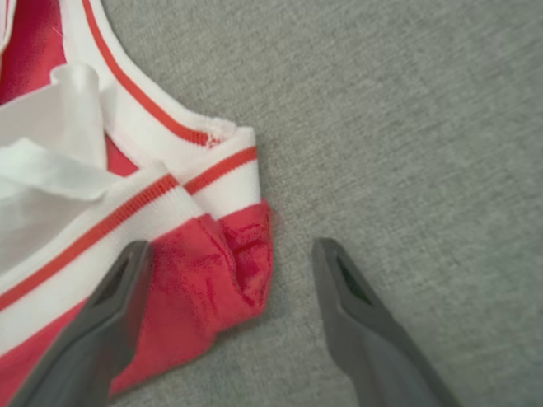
Distance of the spot at (298, 260) from the lens, in inches? A rough figure will do.
4 inches, roughly.

From where the camera stands, is the spot at (459, 270) or the spot at (241, 27) closer?
Should be the spot at (459, 270).

Estimate the distance between the camera and the spot at (178, 69). (Unit: inches) A rough figure will do.
5 inches.

If you stretched a string from the spot at (208, 204) straight to the spot at (298, 260), how long would it be, in inches? A rough figure will do.
Somewhere around 1 inch.

